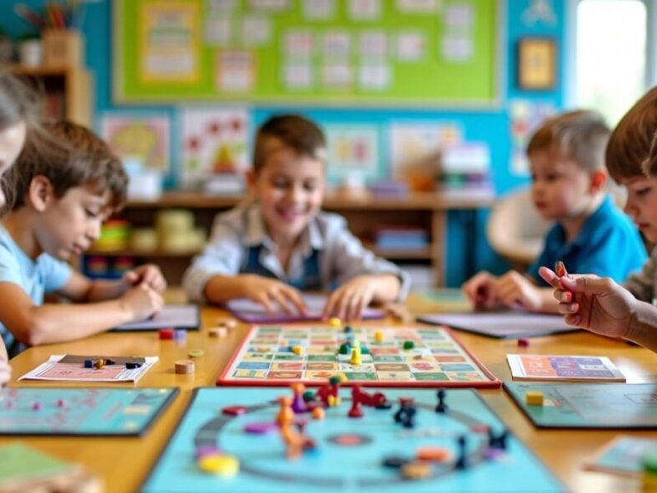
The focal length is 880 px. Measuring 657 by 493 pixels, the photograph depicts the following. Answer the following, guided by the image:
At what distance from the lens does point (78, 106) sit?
417 cm

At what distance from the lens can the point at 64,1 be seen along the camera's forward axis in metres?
4.36

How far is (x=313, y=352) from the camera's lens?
126 centimetres

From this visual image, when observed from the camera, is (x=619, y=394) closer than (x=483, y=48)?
Yes

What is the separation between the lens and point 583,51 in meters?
4.55

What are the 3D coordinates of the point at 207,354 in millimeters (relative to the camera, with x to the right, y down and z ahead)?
(-175, 156, 1274)

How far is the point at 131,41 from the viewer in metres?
4.37

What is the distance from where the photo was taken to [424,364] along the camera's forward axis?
3.90ft

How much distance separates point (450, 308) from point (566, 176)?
0.44m

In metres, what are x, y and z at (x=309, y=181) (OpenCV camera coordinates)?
(-0.05, -0.16, 2.14)

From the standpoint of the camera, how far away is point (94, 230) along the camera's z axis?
5.60ft

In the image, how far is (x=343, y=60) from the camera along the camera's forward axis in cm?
436

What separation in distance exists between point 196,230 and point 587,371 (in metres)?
3.17

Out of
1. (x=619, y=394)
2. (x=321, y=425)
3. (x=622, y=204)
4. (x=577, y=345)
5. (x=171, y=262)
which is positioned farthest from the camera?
(x=171, y=262)

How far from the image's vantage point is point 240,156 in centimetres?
440

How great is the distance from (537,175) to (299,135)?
57cm

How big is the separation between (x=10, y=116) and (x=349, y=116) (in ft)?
11.4

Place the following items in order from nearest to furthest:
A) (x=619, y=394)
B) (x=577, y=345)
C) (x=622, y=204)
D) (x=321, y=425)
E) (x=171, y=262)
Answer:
(x=321, y=425) < (x=619, y=394) < (x=577, y=345) < (x=622, y=204) < (x=171, y=262)

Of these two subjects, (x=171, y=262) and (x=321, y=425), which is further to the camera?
(x=171, y=262)

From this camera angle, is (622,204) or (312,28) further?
(312,28)

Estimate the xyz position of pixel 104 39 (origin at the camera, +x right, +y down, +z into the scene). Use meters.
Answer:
(-1.11, -1.02, 4.39)

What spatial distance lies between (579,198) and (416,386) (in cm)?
112

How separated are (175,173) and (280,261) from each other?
7.73ft
